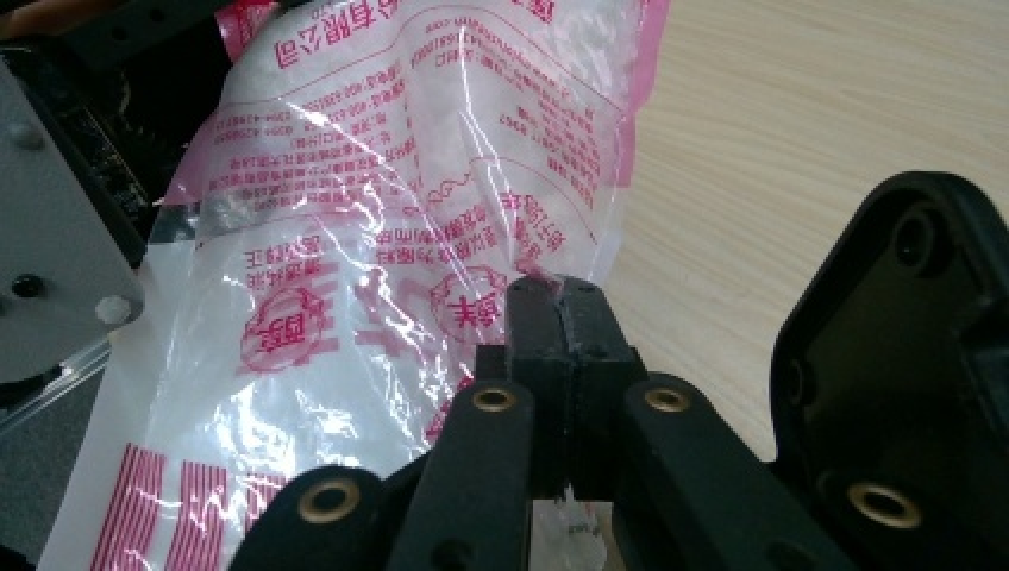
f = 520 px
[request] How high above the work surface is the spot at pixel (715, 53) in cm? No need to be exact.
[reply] 0 centimeters
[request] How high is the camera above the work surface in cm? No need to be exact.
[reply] 22 centimeters
